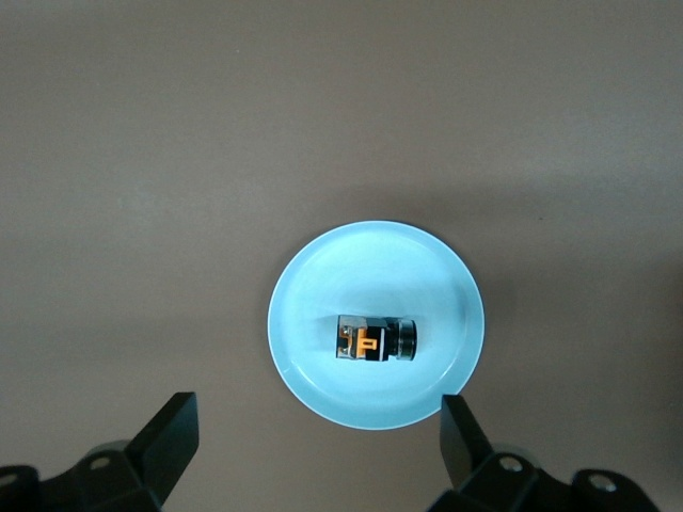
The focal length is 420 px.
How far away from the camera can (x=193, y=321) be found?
0.376m

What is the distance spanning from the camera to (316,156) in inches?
13.96

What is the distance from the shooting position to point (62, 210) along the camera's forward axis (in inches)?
14.36

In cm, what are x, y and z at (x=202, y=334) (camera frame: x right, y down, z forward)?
(-13.1, 6.8, 37.8)

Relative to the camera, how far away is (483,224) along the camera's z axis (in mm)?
360

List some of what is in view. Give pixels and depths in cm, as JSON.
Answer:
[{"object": "switch", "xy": [374, 340], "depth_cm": 33.7}, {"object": "blue plate", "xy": [320, 278], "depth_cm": 36.5}]

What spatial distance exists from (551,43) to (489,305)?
22.6cm

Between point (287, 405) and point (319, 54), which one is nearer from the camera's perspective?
point (319, 54)

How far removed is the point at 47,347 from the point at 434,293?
0.361 meters

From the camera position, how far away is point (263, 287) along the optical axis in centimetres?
37.1

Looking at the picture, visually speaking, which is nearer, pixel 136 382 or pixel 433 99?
pixel 433 99

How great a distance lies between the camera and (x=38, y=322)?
1.244 feet

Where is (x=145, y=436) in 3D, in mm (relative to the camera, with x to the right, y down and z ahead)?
(-57, 51, 118)

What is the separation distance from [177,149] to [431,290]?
25.2 cm

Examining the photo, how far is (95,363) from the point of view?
0.383 metres

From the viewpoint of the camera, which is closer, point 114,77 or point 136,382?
point 114,77

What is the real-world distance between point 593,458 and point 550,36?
1.247 ft

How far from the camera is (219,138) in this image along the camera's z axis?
0.354 m
